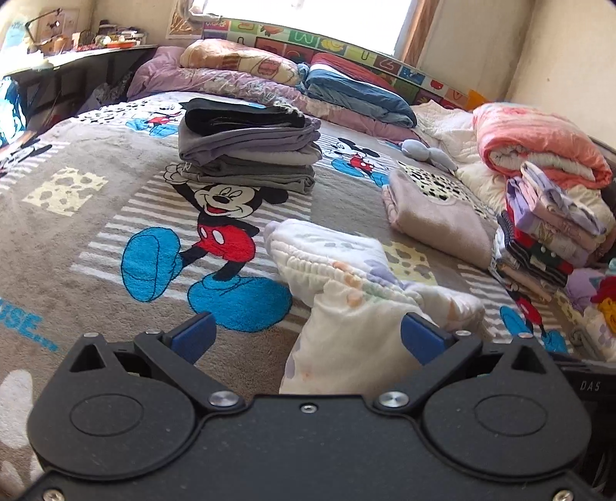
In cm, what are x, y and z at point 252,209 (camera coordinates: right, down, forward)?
(-9.3, -6.2, 45.8)

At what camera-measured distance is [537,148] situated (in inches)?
29.24

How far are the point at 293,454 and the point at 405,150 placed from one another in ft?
3.93

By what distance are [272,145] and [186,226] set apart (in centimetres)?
23.2

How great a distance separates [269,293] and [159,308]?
128mm

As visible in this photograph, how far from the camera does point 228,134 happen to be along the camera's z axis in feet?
1.49

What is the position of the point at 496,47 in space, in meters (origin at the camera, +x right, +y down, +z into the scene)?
(1.277, -1.371, 1.281)

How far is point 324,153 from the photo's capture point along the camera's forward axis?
30.85 inches

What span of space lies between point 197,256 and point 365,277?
0.24m

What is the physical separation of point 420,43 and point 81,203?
1890 millimetres

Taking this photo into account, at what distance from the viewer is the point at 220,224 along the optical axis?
1.347 feet

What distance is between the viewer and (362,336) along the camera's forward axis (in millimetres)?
172

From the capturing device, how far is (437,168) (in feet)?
3.56

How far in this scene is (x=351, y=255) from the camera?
218 millimetres

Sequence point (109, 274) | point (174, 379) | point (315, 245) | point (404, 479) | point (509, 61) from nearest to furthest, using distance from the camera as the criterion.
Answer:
point (404, 479)
point (174, 379)
point (315, 245)
point (109, 274)
point (509, 61)

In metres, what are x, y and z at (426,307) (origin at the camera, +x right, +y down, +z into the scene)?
(0.076, 0.039, 0.173)

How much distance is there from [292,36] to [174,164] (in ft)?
4.34

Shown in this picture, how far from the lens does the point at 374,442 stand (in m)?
0.05

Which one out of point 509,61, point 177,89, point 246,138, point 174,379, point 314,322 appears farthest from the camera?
point 509,61

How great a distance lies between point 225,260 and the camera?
35.4 centimetres

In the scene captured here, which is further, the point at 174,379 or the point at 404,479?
the point at 174,379

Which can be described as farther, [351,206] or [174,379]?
[351,206]

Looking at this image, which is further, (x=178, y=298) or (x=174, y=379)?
(x=178, y=298)
